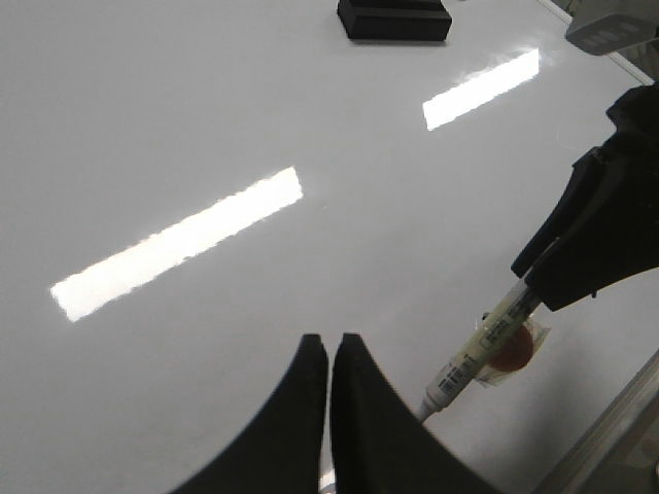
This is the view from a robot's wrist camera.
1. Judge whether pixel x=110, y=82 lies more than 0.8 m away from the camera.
No
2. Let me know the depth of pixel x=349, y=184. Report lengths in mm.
Approx. 435 mm
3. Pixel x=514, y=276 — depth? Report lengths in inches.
Approx. 16.5 in
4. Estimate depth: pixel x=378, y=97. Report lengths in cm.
Approx. 51.1 cm
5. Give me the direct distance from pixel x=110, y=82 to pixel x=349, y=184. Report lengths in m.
Approx. 0.223 m
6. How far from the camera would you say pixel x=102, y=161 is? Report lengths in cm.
Approx. 39.1 cm
